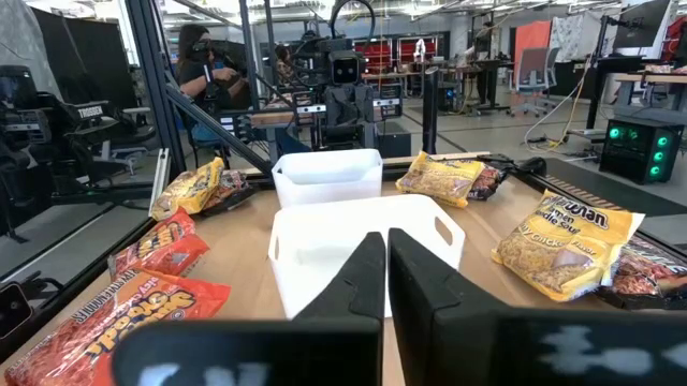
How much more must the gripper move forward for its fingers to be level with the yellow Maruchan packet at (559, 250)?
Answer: 22 centimetres
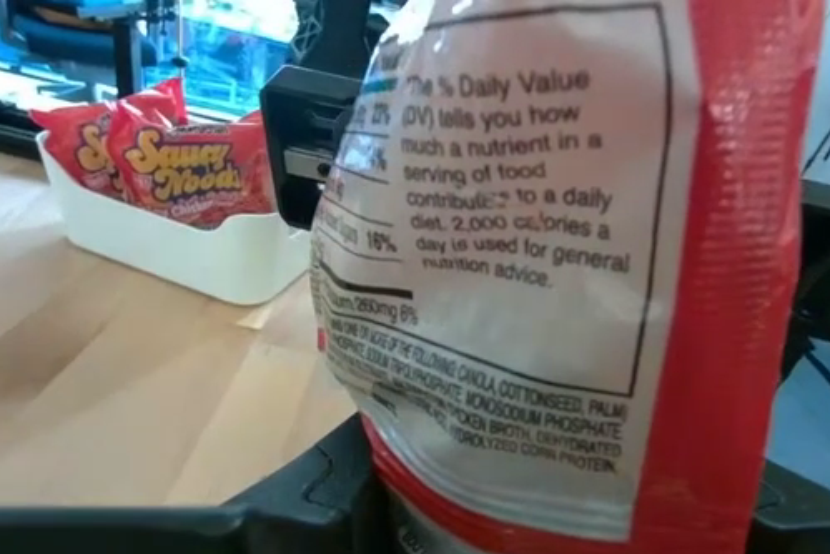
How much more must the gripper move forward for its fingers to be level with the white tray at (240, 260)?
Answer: 28 centimetres
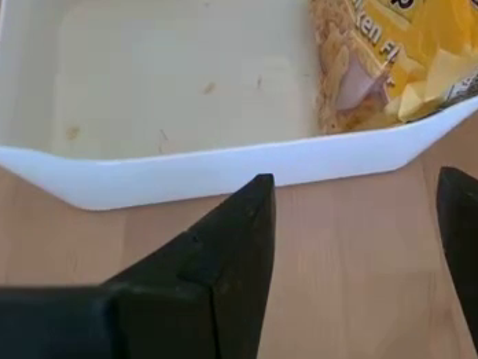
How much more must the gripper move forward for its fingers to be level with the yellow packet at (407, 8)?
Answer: 5 centimetres
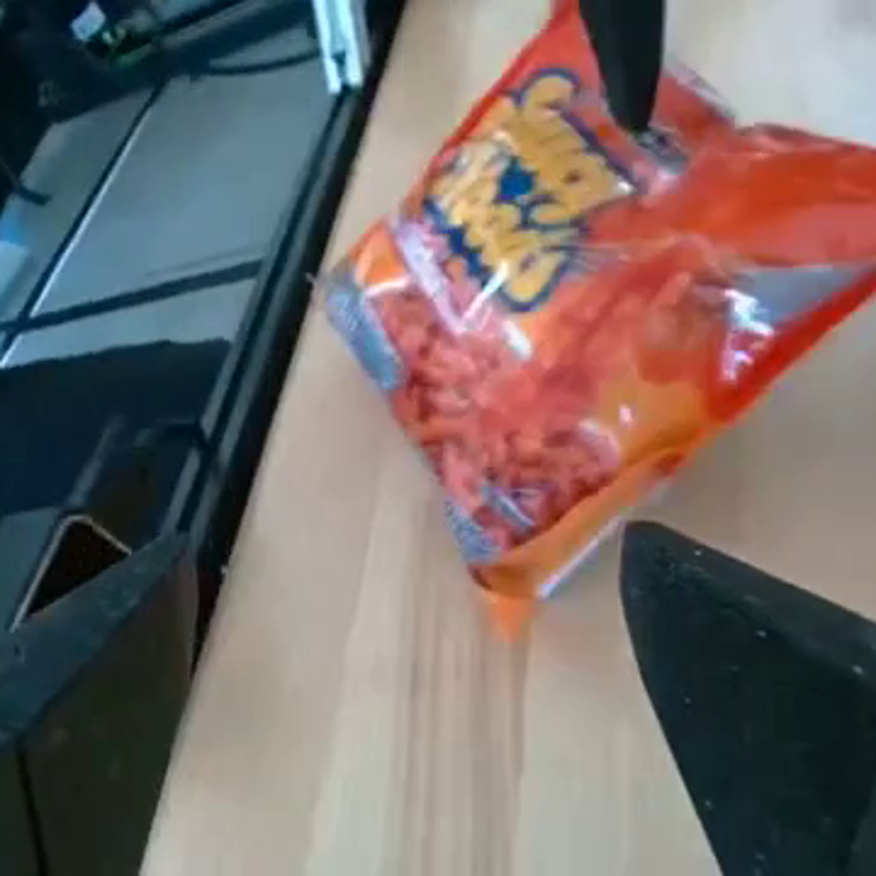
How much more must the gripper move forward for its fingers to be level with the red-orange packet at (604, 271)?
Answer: 7 centimetres
